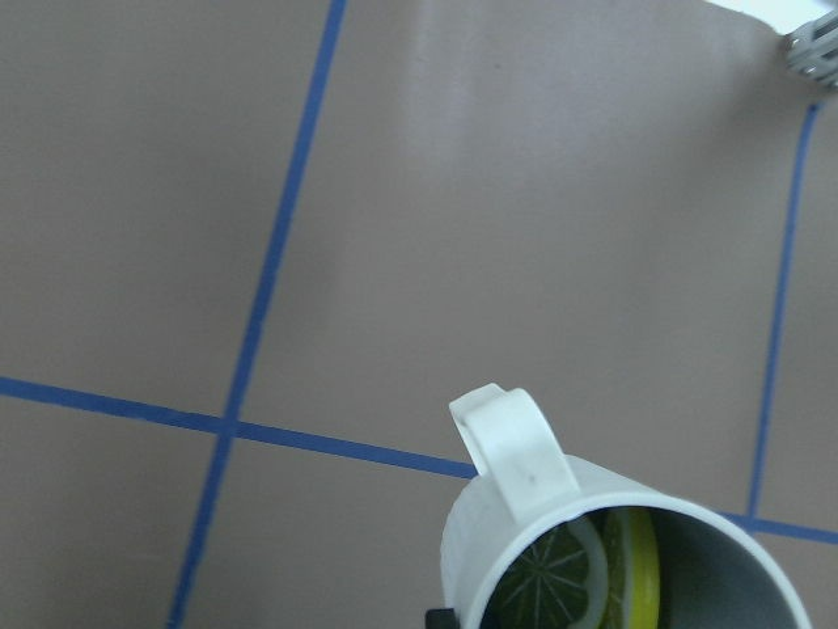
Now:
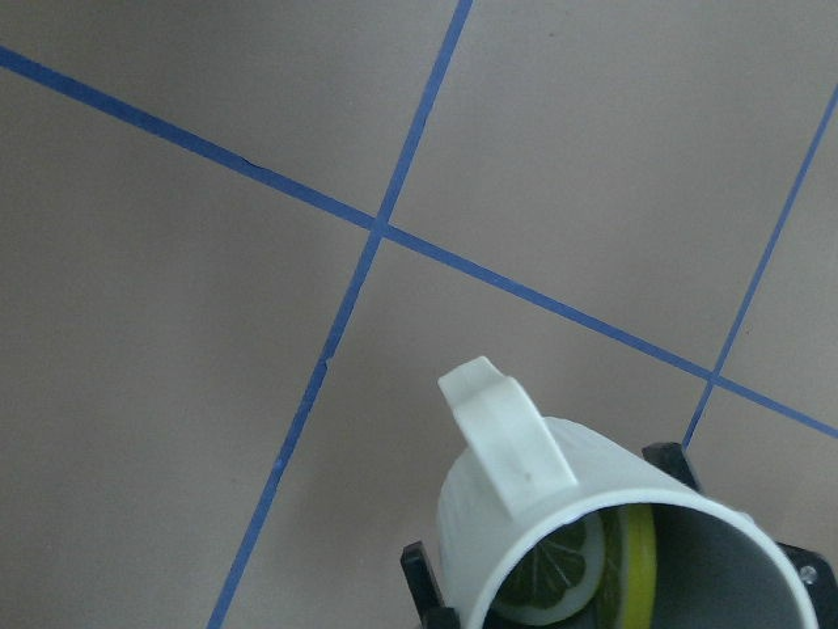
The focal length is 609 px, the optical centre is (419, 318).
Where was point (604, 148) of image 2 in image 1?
out of view
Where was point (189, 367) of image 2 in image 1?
out of view
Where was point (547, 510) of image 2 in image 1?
moved
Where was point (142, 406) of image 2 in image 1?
out of view
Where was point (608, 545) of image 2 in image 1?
moved
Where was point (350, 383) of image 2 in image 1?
out of view
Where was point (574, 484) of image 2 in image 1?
moved
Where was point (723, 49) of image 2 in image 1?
out of view
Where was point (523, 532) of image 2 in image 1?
moved
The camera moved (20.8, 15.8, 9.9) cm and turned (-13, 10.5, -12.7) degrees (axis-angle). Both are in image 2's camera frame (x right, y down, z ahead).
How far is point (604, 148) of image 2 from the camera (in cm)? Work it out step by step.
Same point in image 1: out of view, so can't triangulate
Depth by eye ~ 50.2 cm
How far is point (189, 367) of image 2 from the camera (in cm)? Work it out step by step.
Same point in image 1: out of view, so can't triangulate
Depth by eye ~ 40.1 cm
